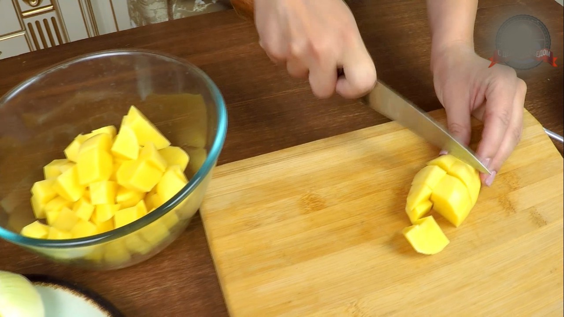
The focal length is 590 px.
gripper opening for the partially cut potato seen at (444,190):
0.058 m
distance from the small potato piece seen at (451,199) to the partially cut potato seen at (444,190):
0.011 m
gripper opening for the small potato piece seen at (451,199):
0.029 m
